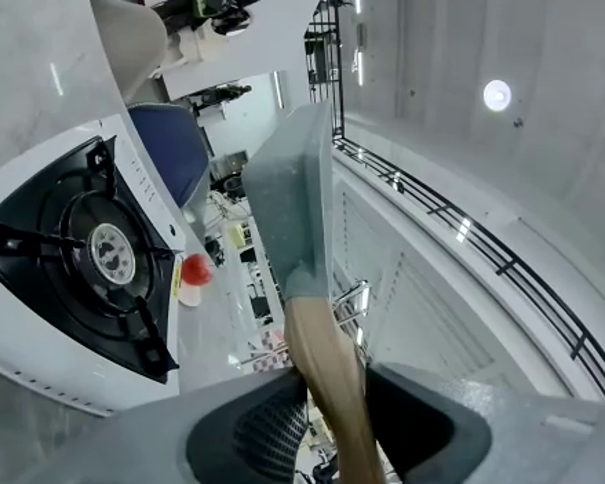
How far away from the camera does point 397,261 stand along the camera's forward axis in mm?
2951

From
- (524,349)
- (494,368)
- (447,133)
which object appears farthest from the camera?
(447,133)

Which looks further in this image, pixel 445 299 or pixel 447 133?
pixel 447 133

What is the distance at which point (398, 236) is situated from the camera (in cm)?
232.8

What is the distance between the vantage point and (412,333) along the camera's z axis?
120.80 inches

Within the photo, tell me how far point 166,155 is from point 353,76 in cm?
871.2

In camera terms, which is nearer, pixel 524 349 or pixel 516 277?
pixel 524 349

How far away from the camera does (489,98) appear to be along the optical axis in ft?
7.501

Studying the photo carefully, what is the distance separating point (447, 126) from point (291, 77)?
3672mm

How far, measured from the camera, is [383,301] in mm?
3785

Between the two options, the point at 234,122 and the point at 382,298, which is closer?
the point at 382,298

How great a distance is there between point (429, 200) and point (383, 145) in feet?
12.791

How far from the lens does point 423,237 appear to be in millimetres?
2142

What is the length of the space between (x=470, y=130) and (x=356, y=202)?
10.343ft

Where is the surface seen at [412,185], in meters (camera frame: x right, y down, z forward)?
(1.969, -1.076, 3.428)

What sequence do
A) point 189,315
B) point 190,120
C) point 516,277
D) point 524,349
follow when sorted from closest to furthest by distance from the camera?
point 189,315 < point 190,120 < point 524,349 < point 516,277

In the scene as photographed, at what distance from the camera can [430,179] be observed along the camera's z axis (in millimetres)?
4629

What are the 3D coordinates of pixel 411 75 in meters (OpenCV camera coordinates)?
(2.698, -4.597, 4.372)

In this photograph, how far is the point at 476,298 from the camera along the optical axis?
1483 mm

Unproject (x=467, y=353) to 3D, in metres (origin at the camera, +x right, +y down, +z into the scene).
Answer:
(1.982, 1.347, 1.824)

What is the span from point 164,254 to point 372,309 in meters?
4.575

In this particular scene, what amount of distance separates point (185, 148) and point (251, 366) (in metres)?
2.250

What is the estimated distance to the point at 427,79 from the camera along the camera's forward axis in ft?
12.869
